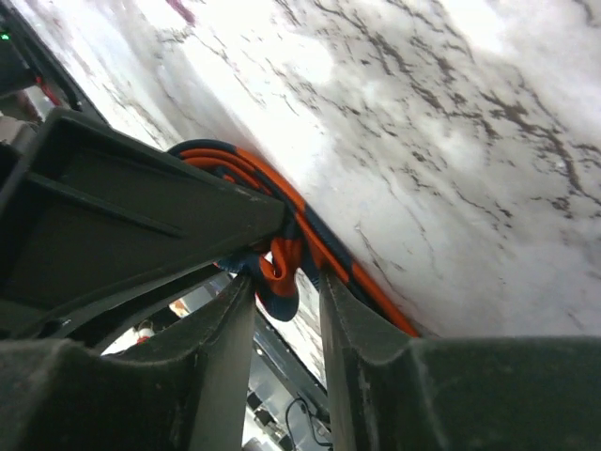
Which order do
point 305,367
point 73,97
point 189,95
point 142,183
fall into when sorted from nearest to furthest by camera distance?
point 142,183 < point 189,95 < point 305,367 < point 73,97

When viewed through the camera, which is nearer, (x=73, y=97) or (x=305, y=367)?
(x=305, y=367)

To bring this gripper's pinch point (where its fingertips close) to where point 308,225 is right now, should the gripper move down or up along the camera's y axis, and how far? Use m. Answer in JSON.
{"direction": "up", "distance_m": 0.020}

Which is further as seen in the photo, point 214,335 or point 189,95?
point 189,95

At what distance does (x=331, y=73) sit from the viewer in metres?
0.090

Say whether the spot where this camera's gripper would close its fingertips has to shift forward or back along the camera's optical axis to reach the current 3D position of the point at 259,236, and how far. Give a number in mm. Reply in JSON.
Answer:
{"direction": "back", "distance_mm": 20}

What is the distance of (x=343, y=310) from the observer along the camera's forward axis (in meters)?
0.097

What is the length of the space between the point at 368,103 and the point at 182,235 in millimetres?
74

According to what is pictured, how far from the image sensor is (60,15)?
0.242 meters

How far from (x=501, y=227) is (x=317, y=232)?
0.070 m

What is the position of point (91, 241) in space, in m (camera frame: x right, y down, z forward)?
(-0.068, 0.004, 0.117)

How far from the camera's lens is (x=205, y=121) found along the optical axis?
0.163 metres

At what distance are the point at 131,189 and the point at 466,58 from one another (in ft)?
0.350

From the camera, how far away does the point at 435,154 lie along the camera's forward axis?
8.0cm

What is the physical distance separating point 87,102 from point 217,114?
283mm

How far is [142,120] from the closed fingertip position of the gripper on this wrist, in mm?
161

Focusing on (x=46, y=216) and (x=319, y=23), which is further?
(x=46, y=216)

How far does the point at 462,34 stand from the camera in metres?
0.061

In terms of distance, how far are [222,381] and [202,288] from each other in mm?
400

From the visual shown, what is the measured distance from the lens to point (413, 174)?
3.47 inches

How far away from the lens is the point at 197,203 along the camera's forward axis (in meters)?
0.128

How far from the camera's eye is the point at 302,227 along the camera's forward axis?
141 mm

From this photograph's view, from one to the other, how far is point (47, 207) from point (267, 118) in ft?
0.248

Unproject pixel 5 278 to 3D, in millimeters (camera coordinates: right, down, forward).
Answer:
(-87, 15, 107)

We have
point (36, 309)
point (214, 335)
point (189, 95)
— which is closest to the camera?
point (214, 335)

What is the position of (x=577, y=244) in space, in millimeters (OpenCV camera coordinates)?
(51, 3, 67)

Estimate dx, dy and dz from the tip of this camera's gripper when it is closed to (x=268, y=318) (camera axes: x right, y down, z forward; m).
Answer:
(-0.022, 0.052, 0.144)
